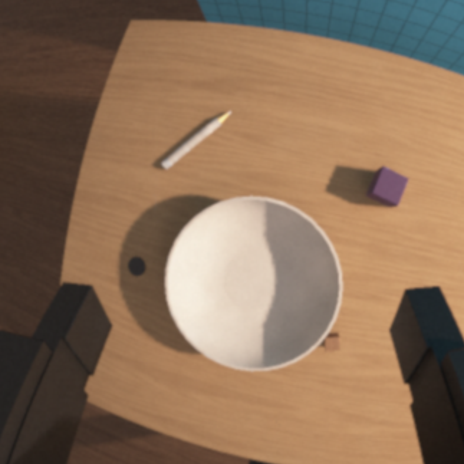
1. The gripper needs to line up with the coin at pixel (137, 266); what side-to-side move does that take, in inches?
left 6.1 in
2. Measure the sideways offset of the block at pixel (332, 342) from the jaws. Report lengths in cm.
right 7.8 cm
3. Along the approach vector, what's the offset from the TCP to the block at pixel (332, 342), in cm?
13.5 cm
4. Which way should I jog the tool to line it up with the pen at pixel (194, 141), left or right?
left
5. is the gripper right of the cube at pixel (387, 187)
no
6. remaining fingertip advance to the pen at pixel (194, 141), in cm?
28.3 cm
